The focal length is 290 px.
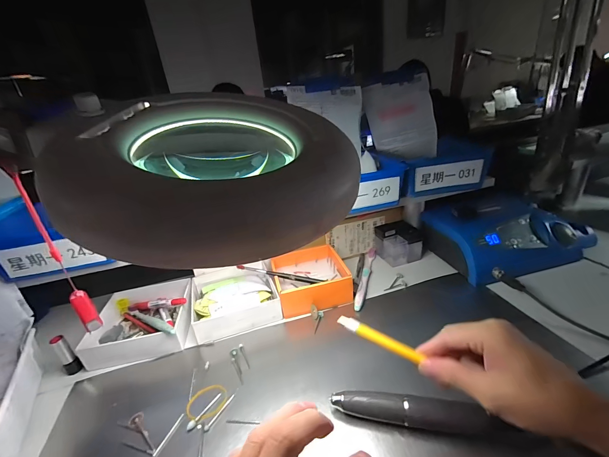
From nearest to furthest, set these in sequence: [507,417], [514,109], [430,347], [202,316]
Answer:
[507,417] < [430,347] < [202,316] < [514,109]

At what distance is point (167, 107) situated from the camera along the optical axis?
0.845ft

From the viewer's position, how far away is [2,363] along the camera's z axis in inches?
14.90

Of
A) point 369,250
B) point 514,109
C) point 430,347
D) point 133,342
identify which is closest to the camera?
point 430,347

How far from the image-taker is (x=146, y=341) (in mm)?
404

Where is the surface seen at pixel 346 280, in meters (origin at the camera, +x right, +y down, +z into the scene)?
(0.067, 0.082, 0.454)

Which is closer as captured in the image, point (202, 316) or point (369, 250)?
point (202, 316)

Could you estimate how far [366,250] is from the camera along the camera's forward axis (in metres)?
0.596

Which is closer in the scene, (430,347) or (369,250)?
(430,347)

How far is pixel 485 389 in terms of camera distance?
8.60 inches

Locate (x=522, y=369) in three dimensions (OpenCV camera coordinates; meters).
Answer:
(0.156, 0.101, 0.205)

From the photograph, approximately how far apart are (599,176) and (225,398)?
883mm

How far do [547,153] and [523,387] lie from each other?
0.576 meters

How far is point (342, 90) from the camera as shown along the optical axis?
0.557 m

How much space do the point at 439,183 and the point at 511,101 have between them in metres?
2.297

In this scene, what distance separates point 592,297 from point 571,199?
1.118 ft

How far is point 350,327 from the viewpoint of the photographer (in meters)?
0.301

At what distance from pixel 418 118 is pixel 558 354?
46.1cm

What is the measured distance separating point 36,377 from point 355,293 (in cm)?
45.9

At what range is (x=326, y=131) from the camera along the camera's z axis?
24.0 centimetres

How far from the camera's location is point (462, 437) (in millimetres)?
268

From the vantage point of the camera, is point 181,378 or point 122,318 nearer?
point 181,378

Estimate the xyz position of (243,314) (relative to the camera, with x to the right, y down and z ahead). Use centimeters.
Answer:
(-9.3, 13.1, 43.9)
